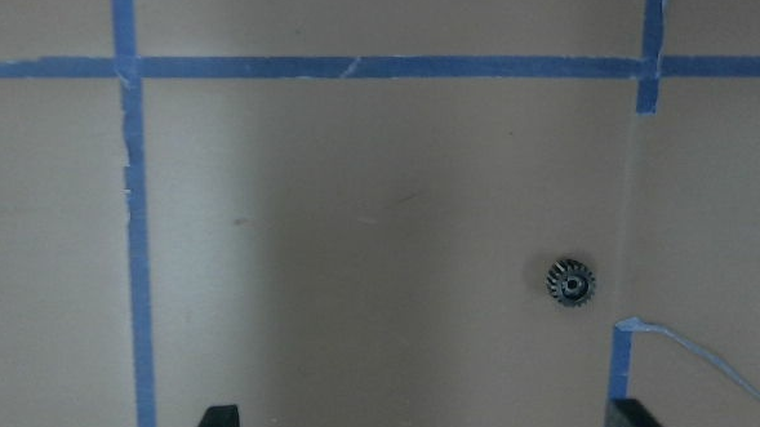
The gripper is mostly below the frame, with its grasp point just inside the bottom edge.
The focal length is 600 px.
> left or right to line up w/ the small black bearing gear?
right
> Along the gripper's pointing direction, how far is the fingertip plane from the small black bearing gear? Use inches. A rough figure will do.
5
